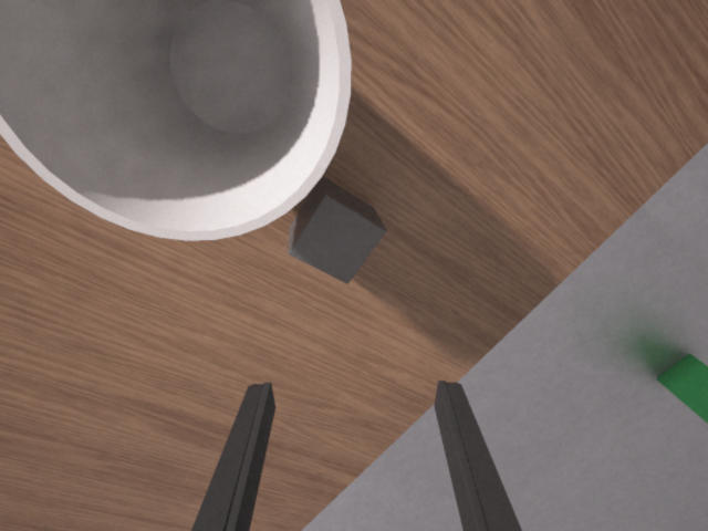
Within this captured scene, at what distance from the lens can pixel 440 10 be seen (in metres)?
0.174

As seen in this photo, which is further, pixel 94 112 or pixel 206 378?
pixel 206 378

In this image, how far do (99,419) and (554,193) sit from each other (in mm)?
355

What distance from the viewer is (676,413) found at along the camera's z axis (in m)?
1.644

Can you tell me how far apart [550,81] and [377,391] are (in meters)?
0.240

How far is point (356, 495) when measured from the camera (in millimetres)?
1602

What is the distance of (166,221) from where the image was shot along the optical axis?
10.6 centimetres

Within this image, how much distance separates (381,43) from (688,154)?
21.0cm

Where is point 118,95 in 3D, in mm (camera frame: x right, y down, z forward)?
(-84, -61, 128)

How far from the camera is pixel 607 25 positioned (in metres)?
0.187

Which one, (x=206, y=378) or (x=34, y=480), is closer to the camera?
(x=206, y=378)

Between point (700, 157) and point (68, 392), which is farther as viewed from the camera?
point (700, 157)

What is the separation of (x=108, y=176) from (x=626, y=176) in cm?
27.8

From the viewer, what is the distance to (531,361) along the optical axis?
1.347 meters

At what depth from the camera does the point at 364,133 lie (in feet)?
0.641

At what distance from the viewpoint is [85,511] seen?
1.022ft

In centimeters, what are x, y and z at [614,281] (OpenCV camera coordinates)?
(88.2, 5.4, 121.7)
